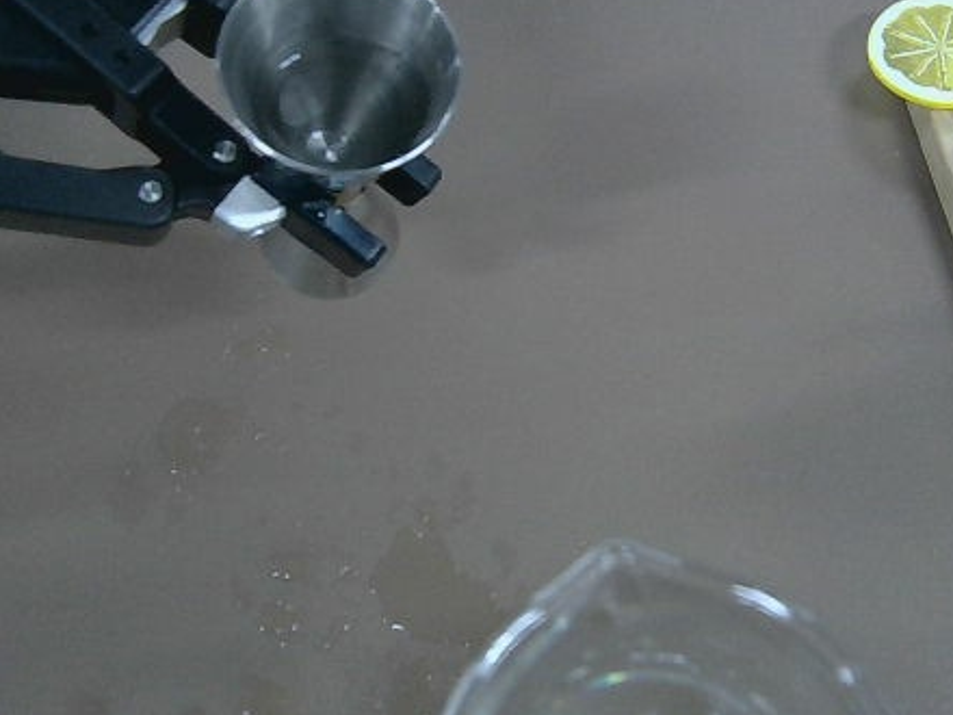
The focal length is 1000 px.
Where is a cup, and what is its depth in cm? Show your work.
Pixel: (338, 59)
Edge pixels: (239, 116), (443, 14)
Size in pixels = √((443 − 239)² + (116 − 14)²) = 228 px
True size ≈ 4.8 cm
Depth = focal length × true size ÷ size in pixels = 1000 × 4.8 ÷ 228 = 21.1 cm
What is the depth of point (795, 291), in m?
0.412
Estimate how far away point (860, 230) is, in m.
0.424
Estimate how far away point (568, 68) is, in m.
0.455
